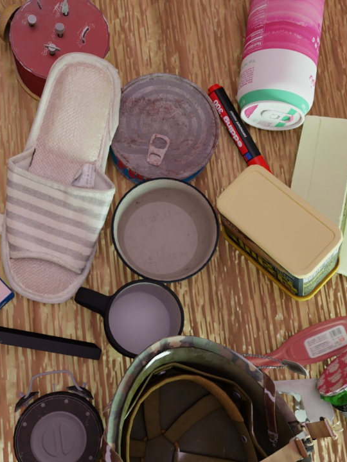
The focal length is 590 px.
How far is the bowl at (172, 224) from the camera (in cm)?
65.5
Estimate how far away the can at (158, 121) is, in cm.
68.7
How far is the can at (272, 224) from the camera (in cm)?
62.8
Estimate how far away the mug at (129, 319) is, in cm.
61.8
